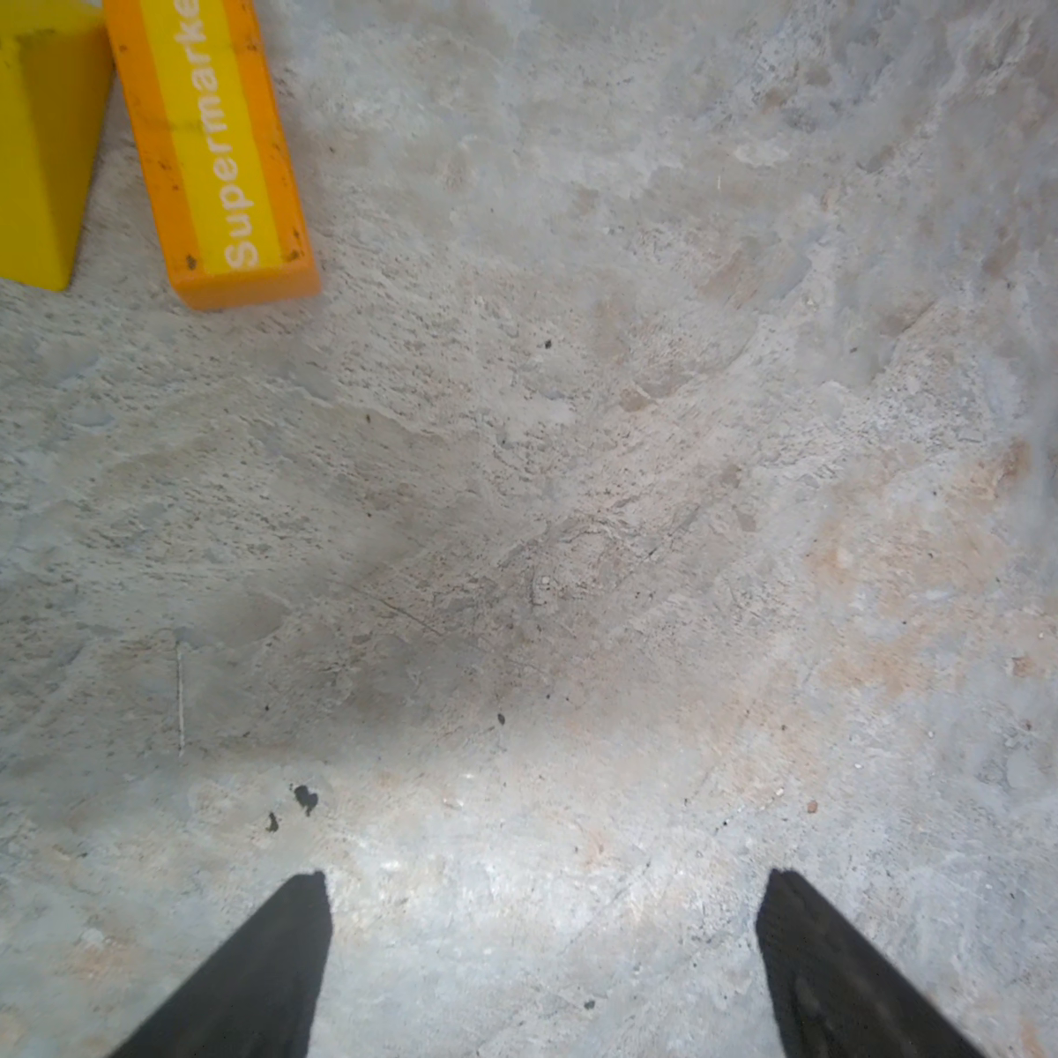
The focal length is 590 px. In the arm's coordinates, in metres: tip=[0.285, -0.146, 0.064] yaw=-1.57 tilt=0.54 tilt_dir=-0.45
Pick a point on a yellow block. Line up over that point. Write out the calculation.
Yellow block: at (189, 46)
Going straight down, the gripper lands at: (483, 780)
Error right in the image ≈ -0.062 m
Error up in the image ≈ 0.149 m
Image right, in the arm's axes = (cos(yaw), sin(yaw)) = (cos(-1.57), sin(-1.57)) = (0.001, -1.000)
Image up, in the arm's axes = (-sin(yaw), cos(yaw)) = (1.000, 0.001)
Move = error right · image right + error up · image up = -0.062 · (0.001, -1.000) + 0.149 · (1.000, 0.001) = (0.149, 0.062) m
Target = tip + move = (0.285, -0.146) + (0.149, 0.062) = (0.434, -0.084) m
Distance to move = √(0.149² + 0.062²) = 0.161 m
Lined up before moving (within 0.02 m)? 0.161 ≥ 0.02, so no
